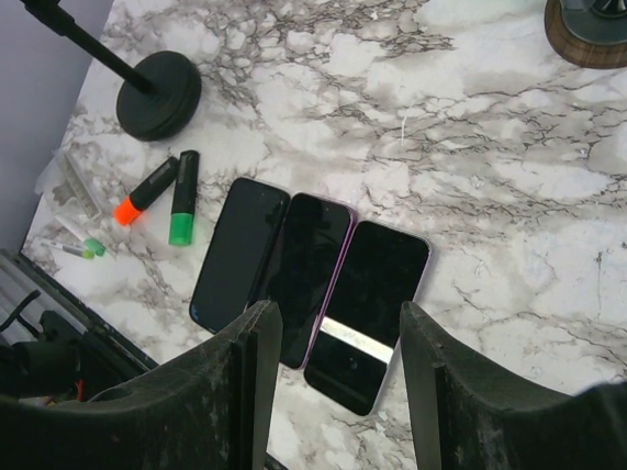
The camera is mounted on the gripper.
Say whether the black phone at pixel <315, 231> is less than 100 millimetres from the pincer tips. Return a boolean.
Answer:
false
